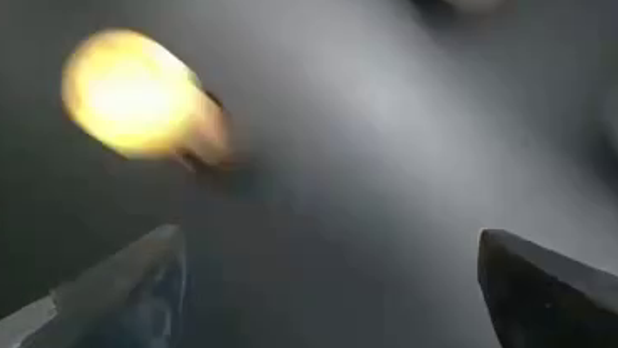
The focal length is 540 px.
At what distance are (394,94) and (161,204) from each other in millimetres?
161

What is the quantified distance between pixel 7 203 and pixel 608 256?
37.2 centimetres

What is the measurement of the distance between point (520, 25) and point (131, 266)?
0.309 m

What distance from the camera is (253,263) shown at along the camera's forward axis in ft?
1.092

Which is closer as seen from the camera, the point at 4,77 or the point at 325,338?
the point at 325,338

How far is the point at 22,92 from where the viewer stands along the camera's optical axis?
35.9 centimetres

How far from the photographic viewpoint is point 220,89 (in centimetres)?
34.6

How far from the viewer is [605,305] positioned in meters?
0.074

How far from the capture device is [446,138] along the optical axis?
329mm

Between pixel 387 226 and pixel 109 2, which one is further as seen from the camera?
pixel 109 2

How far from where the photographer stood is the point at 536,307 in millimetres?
89

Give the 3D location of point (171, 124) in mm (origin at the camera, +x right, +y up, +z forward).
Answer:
(-60, 21, 233)

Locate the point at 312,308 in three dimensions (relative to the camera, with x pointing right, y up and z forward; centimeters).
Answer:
(0.2, -8.0, 32.7)

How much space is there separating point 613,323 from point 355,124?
26.7 centimetres

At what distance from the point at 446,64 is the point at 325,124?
0.082 m

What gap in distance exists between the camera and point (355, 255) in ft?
1.074

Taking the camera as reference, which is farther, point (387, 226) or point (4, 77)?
point (4, 77)

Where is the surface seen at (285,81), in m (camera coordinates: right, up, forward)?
(-0.015, 0.059, 0.342)

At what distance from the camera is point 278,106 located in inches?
13.41

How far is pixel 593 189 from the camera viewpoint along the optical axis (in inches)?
12.49

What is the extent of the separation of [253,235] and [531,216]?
16.3 centimetres
